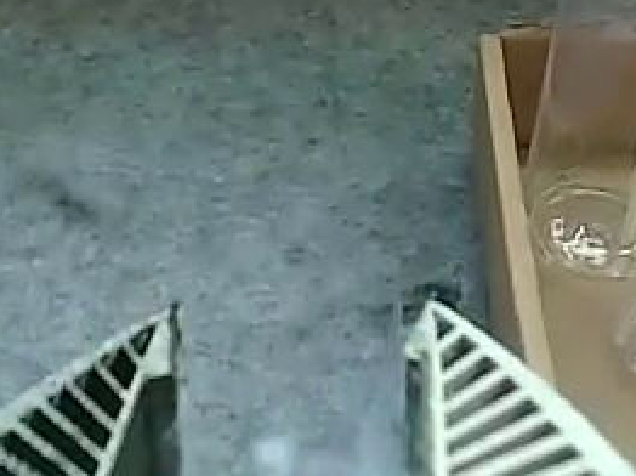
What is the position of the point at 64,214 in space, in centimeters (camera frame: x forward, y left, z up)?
(30.2, 7.1, 0.6)

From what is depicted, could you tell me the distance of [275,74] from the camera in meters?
0.345

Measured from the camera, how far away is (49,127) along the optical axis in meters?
0.327

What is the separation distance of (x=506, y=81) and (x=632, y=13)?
6.3 centimetres

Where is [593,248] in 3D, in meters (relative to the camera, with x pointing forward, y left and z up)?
(0.297, -0.072, -0.003)

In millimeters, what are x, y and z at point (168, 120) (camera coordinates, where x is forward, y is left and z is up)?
(330, 45, 36)

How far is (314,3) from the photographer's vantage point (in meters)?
0.372

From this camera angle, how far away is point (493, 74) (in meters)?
0.285

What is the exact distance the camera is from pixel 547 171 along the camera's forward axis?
308 mm

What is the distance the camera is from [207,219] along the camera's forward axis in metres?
0.302

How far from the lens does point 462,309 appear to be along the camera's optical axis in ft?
0.926

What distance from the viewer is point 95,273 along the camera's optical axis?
28.8cm

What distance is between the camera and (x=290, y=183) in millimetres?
312

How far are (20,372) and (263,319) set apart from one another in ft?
0.203

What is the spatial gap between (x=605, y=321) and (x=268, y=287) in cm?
8.4

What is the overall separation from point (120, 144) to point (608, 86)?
0.465 feet

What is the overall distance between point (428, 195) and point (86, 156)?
3.93 inches
